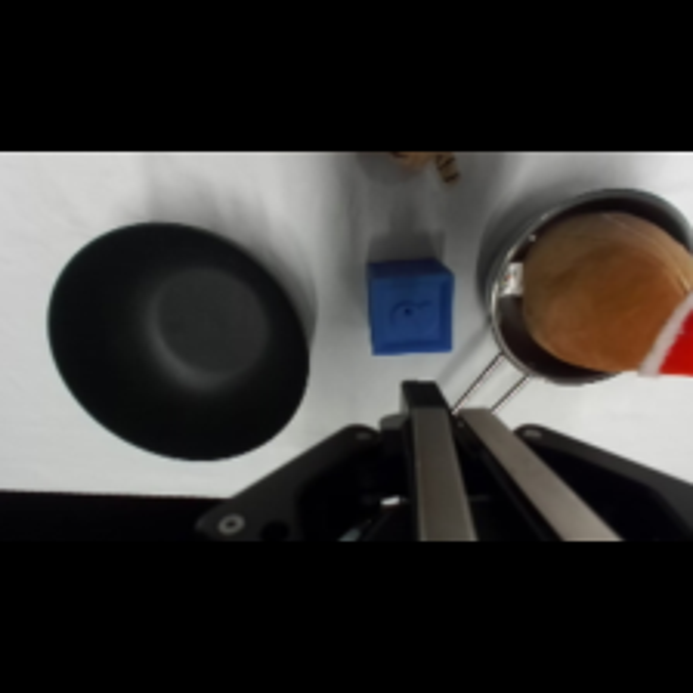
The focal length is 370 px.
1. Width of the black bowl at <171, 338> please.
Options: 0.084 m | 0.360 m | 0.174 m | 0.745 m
0.174 m
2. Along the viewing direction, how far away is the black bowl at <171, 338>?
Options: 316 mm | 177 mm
316 mm
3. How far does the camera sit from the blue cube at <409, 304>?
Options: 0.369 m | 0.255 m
0.255 m
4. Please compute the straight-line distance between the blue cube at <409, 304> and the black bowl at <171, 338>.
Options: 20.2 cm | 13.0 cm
20.2 cm
